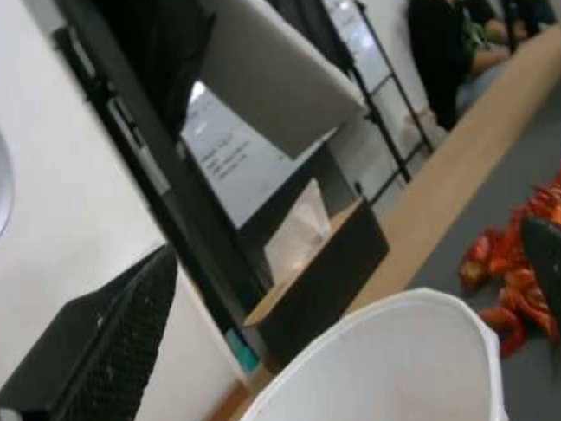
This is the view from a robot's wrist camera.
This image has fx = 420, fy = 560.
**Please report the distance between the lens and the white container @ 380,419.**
Roughly 338 millimetres.

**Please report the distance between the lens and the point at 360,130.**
Roughly 3161 millimetres.

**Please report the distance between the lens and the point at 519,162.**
Roughly 539 millimetres.

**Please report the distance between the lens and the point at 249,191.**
Roughly 2534 millimetres.

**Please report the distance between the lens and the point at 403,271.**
Roughly 546 millimetres.

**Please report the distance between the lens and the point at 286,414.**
Roughly 356 millimetres.

